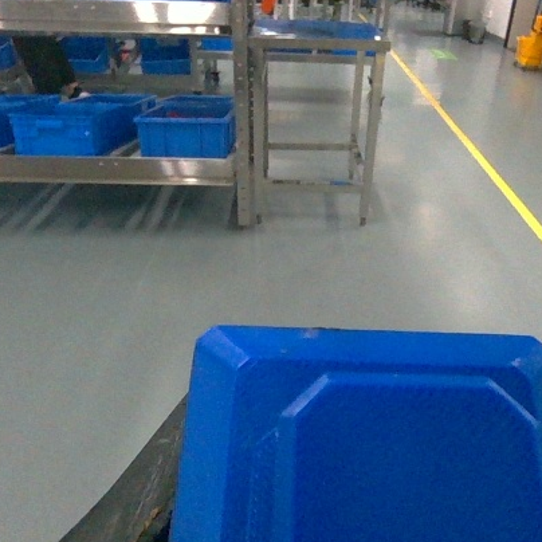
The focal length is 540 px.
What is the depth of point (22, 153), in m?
2.089
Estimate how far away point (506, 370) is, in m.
0.067
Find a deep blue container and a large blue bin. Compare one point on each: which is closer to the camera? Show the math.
Deep blue container: at (179, 129), depth ≈ 205.6 cm
Large blue bin: at (349, 455), depth ≈ 6.2 cm
Compare the depths: 6.2 < 205.6
Closer to the camera: large blue bin
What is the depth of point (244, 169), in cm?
224.9
